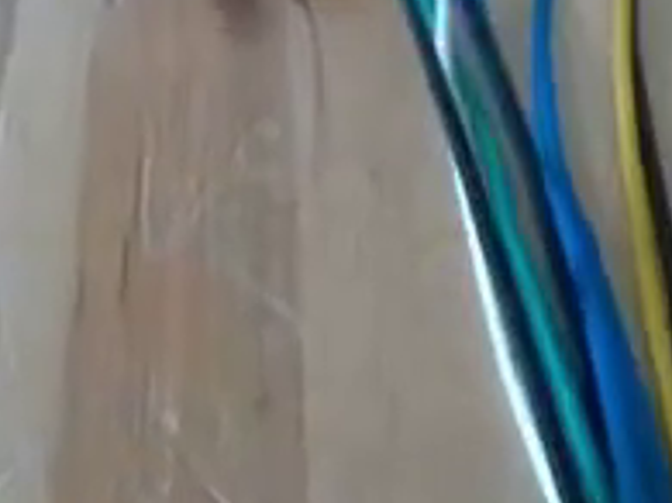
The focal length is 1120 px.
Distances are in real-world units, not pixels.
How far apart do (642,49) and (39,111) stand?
72 mm

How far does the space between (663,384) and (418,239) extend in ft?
0.102

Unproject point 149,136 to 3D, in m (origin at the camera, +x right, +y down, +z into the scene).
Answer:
(-0.020, -0.013, 0.138)

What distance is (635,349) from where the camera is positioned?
0.351 feet

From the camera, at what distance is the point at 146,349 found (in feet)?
0.385

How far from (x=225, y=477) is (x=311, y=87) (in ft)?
0.171

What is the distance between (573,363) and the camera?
107 millimetres

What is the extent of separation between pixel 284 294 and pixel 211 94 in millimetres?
33

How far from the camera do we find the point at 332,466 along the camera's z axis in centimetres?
10.5

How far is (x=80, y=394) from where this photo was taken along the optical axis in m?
0.115

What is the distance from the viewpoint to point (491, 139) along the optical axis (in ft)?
0.419

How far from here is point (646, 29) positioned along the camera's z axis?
0.443ft

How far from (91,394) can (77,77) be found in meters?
0.048

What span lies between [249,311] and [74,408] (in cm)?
1.9

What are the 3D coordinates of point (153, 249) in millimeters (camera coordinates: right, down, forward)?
(-19, 0, 126)

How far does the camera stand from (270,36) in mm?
146

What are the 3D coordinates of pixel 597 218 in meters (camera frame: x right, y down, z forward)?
(0.028, -0.004, 0.119)

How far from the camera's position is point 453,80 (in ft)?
0.442
